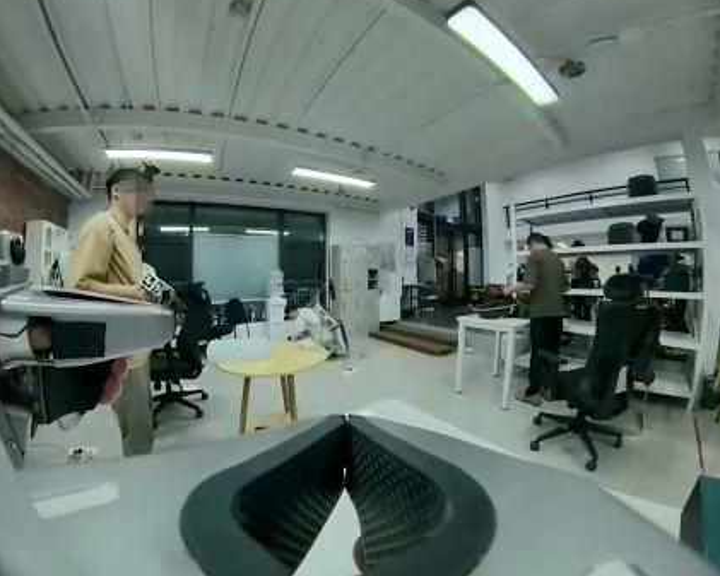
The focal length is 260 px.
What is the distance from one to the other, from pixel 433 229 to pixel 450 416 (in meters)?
4.514

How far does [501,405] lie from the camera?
198.9 cm

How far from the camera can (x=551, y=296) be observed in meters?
1.904

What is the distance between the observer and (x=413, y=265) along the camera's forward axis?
594.8 cm

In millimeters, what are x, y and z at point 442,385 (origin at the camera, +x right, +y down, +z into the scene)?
(892, 1048, 2620)

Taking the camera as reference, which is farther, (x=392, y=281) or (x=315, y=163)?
(x=392, y=281)

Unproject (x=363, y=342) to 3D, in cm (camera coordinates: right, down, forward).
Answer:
(6.5, 99.7, 462.9)

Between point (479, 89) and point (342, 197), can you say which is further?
point (342, 197)

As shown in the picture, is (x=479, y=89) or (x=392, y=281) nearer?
(x=479, y=89)

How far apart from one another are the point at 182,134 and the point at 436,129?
9.897ft

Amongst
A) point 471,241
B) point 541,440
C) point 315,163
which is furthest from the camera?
point 471,241

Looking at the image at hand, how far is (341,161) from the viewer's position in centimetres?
368.0

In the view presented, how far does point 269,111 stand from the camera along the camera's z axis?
229.7cm

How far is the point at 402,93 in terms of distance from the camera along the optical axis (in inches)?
83.12

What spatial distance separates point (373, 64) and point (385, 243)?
3.886 m

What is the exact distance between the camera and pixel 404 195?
16.325 ft

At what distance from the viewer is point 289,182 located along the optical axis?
4.298 metres

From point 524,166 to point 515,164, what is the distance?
140 mm

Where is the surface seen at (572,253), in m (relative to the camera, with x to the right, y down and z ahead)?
(2.260, -0.374, 2.316)

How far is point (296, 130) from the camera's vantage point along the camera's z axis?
270.5 centimetres

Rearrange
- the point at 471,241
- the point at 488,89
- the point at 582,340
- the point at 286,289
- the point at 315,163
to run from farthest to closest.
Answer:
the point at 471,241, the point at 286,289, the point at 315,163, the point at 582,340, the point at 488,89

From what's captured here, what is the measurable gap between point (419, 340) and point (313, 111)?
3570mm

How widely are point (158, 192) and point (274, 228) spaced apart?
2.247 metres
